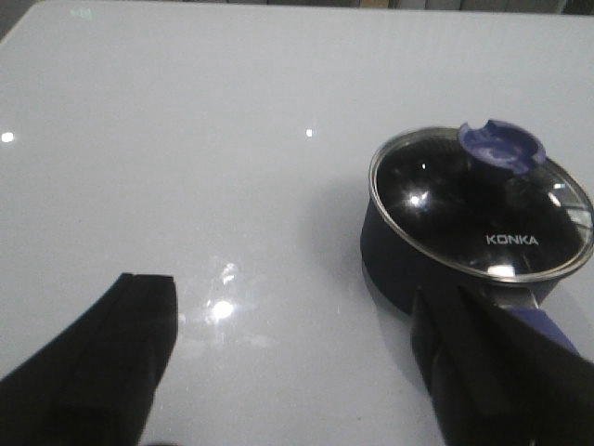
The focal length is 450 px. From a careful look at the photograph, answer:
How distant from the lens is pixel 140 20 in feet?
2.359

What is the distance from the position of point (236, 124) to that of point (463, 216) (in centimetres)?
30.8

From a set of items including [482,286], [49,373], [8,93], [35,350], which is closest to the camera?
[49,373]

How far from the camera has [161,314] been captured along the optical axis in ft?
0.319

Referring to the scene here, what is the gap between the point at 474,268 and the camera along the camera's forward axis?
0.995 ft

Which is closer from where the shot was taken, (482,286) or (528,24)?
(482,286)

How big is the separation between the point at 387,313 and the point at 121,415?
0.323m

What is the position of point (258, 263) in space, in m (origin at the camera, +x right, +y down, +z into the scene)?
(-0.035, 0.054, 0.404)

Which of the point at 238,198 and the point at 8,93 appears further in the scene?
the point at 8,93

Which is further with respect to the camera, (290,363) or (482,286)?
(290,363)

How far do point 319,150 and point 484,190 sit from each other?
220 mm

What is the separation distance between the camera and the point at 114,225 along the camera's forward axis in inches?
16.68

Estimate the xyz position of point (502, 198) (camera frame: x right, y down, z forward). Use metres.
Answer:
(0.149, -0.003, 0.335)

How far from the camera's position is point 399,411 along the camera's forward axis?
32.2 cm

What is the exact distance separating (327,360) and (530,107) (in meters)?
0.464

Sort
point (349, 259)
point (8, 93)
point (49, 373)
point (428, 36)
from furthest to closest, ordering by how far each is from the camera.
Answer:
point (428, 36), point (8, 93), point (349, 259), point (49, 373)

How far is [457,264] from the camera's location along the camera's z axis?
305 millimetres

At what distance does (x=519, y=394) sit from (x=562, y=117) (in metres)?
0.626

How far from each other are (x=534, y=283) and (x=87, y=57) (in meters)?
0.605

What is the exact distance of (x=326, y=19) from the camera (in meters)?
0.774

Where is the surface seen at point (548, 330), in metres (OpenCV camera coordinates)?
(0.155, 0.079, 0.284)

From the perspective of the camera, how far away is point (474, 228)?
1.046ft

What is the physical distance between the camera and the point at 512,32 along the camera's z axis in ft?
2.579
